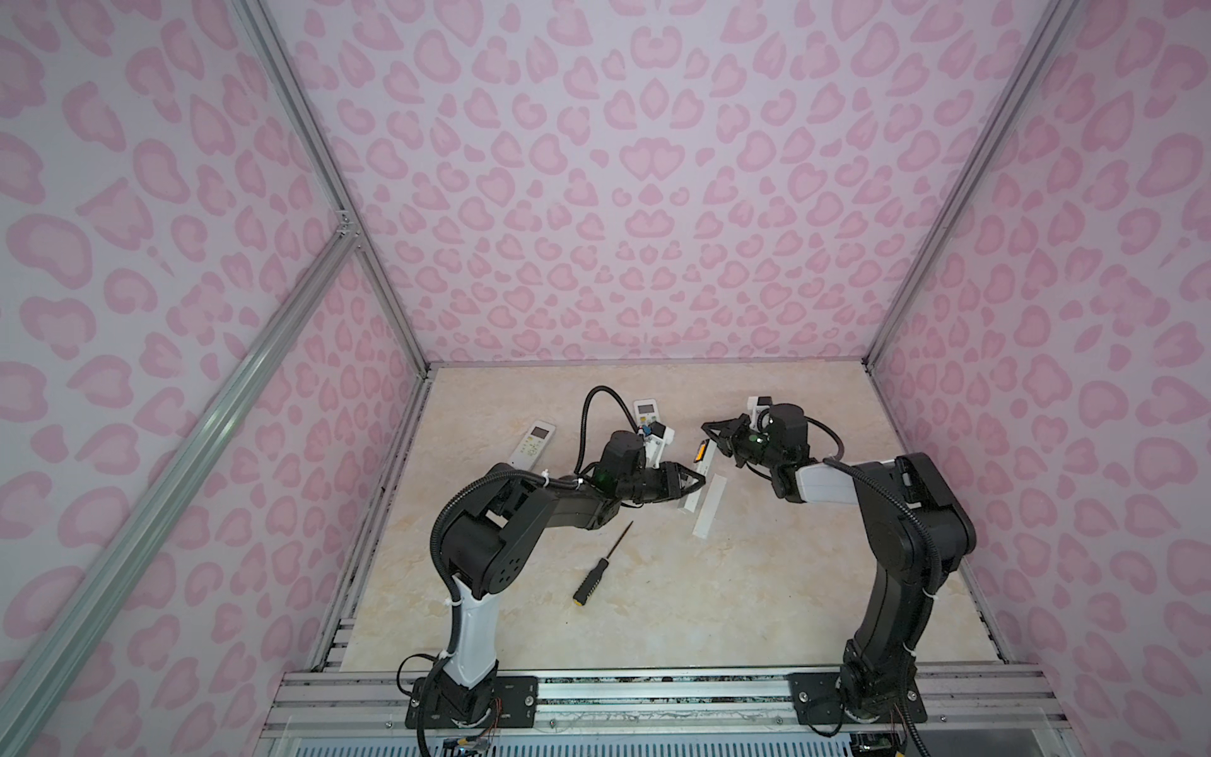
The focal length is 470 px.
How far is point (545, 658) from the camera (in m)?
0.802
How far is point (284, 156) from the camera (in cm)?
77.9
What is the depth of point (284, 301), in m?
0.773
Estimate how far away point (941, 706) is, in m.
0.749
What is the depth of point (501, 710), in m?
0.733
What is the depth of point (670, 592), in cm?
86.5
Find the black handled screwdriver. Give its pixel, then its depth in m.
(591, 582), 0.854 m
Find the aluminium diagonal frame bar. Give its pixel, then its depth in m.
(298, 301), 0.775 m
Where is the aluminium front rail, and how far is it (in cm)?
(305, 704), 75.8 cm
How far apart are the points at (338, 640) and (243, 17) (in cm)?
98.6
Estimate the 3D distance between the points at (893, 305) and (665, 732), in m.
1.027
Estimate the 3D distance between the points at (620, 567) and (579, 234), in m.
0.680
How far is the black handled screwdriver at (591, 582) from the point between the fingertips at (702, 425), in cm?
37.9
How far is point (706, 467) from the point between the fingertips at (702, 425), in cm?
10.5
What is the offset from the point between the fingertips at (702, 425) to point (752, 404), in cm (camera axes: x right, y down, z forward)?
9.5, -4.3, -3.3
